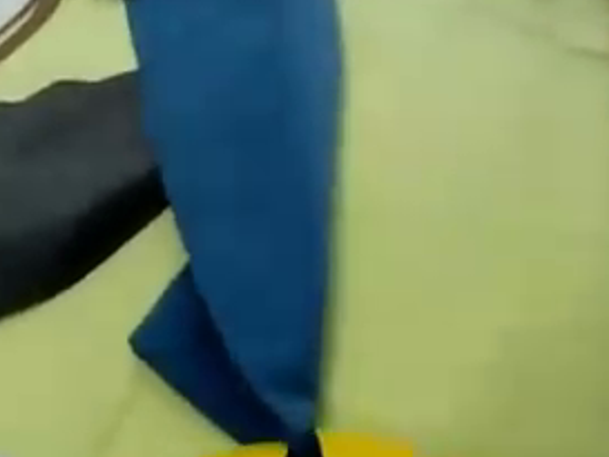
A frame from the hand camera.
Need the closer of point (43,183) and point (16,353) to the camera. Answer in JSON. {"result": "point (16,353)"}
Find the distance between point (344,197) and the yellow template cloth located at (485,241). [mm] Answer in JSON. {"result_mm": 54}
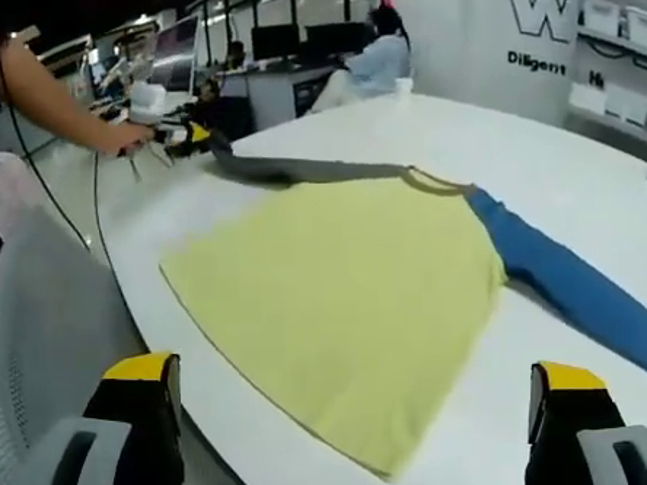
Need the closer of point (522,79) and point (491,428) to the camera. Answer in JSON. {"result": "point (491,428)"}
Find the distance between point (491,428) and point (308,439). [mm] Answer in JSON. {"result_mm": 143}
